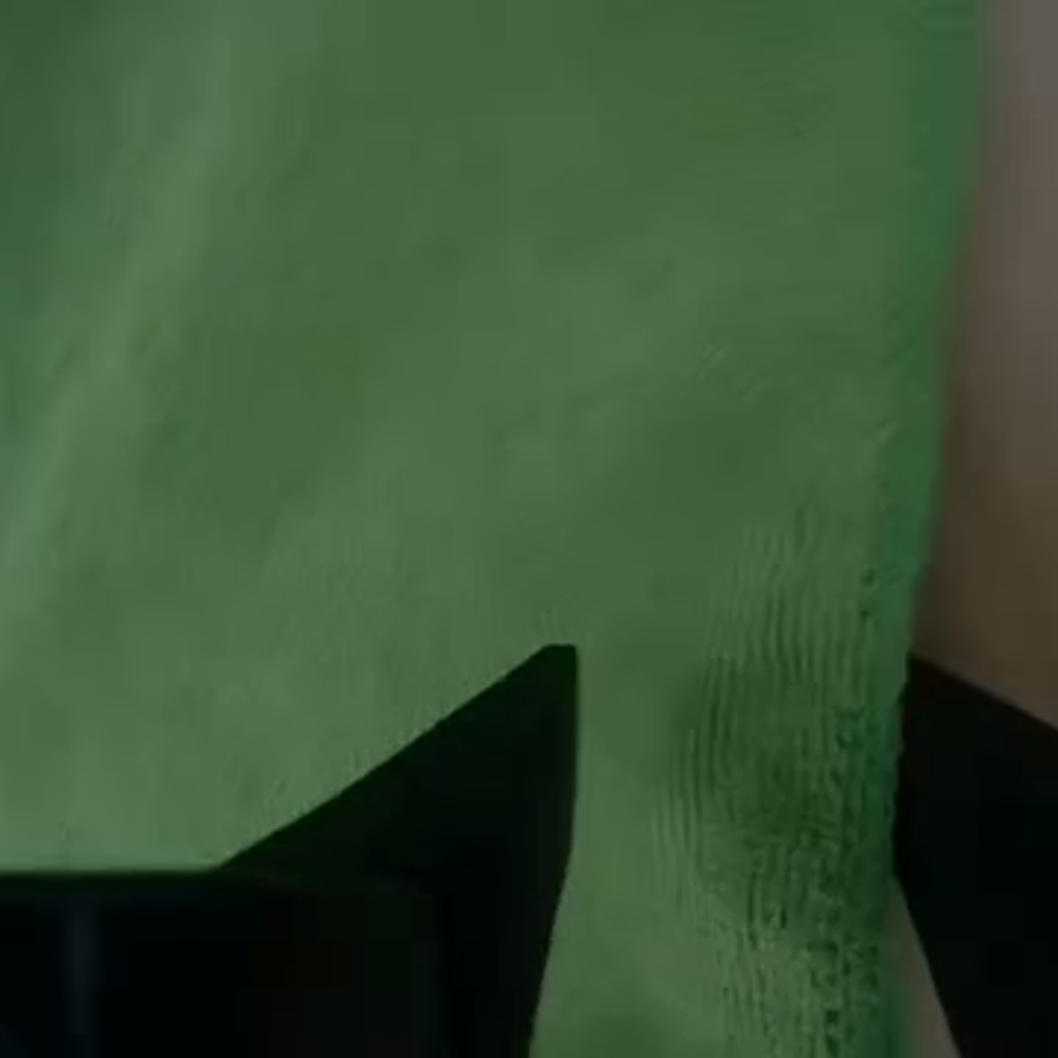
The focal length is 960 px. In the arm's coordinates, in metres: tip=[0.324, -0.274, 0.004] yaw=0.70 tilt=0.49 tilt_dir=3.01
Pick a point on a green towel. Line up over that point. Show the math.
Green towel: at (324, 348)
Where the gripper would land: (759, 692)
Offset right in the image: about -0.067 m
Offset up in the image: about 0.047 m
Image right, in the arm's axes = (cos(yaw), sin(yaw)) = (cos(0.70), sin(0.70)) = (0.765, 0.644)
Image up, in the arm's axes = (-sin(yaw), cos(yaw)) = (-0.644, 0.765)
Move = offset right * image right + offset up * image up = -0.067 * (0.765, 0.644) + 0.047 * (-0.644, 0.765) = (-0.082, -0.007) m
Goal = tip + move = (0.324, -0.274) + (-0.082, -0.007) = (0.242, -0.281) m
Length of the move = sqrt((-0.082)^2 + (-0.007)^2) = 0.082 m
Lined up already (within 0.02 m)? 0.082 >= 0.02, so no
